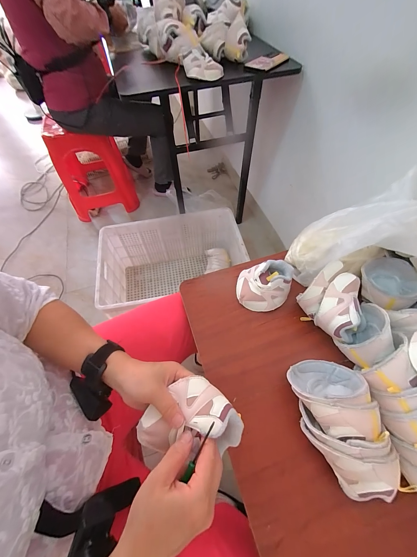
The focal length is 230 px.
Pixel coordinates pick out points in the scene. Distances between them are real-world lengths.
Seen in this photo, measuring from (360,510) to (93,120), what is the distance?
1567 millimetres

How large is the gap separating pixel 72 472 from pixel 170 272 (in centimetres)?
97.1

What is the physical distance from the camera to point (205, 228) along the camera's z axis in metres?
1.112

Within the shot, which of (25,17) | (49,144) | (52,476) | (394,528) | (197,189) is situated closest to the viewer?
(52,476)

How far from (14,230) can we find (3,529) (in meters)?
1.781

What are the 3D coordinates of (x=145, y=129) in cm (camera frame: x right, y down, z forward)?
(-32.9, -76.8, 118.8)

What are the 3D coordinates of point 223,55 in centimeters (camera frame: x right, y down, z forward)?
(5.1, -77.4, 80.9)

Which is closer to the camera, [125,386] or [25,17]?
[125,386]

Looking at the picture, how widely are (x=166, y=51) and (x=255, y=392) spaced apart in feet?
3.425

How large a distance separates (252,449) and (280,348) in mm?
186

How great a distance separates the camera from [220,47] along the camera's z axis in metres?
0.787

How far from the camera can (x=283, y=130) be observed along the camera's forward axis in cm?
117.0

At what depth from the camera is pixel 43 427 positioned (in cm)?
25.6

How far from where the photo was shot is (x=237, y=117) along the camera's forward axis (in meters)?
0.958

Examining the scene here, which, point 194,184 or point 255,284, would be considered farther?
point 194,184

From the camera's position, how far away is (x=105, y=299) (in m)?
0.881

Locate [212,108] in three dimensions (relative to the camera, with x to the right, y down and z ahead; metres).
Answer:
(0.014, -0.682, 0.926)

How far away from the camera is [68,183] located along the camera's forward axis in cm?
135.6

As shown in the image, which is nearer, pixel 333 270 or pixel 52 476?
pixel 52 476

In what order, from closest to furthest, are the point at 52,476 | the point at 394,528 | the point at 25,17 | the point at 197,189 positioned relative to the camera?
the point at 52,476 → the point at 394,528 → the point at 25,17 → the point at 197,189

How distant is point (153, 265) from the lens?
1235mm

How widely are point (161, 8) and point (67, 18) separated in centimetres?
32.0

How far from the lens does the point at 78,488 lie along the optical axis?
0.953 feet
